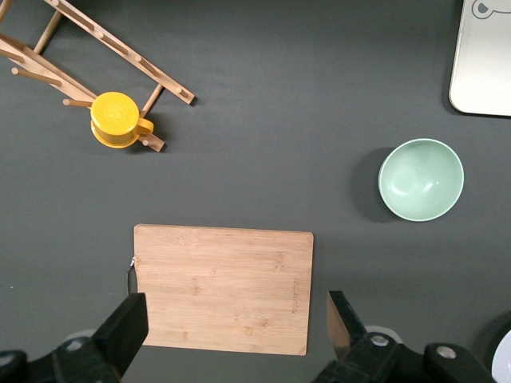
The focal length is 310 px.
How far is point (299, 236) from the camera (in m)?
0.559
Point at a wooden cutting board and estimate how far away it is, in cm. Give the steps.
Location: (224, 289)
Endpoints: (137, 285), (309, 294)
Span in pixels = sqrt((309 - 137)**2 + (294 - 285)**2) = 172 px
Real span ~ 32.7 cm
Depth = focal length * real span / span in pixels = 310 * 32.7 / 172 = 58.9 cm
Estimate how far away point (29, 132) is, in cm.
57.9
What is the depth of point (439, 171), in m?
0.524
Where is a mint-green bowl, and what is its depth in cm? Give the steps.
Location: (421, 175)
Endpoints: (391, 210), (451, 150)
Span in pixels = sqrt((451 - 391)**2 + (210 - 150)**2) = 85 px
Real span ~ 13.5 cm
Depth = focal length * real span / span in pixels = 310 * 13.5 / 85 = 49.2 cm
